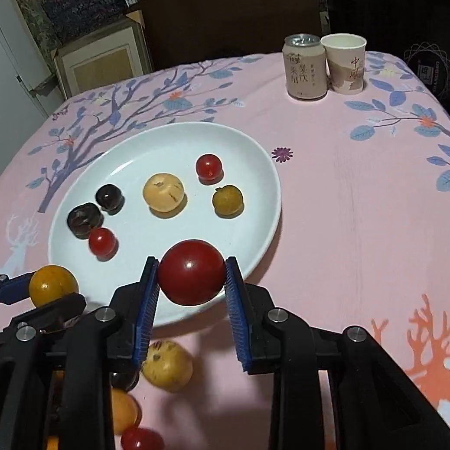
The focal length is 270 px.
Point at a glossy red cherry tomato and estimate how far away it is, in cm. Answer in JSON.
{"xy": [191, 272], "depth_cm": 10.9}
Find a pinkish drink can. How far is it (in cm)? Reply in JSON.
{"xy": [304, 67], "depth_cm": 31.8}
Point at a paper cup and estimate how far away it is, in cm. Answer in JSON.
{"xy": [345, 63], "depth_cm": 30.1}
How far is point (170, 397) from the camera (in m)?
0.17
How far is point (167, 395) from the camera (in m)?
0.17
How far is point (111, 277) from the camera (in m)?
0.25
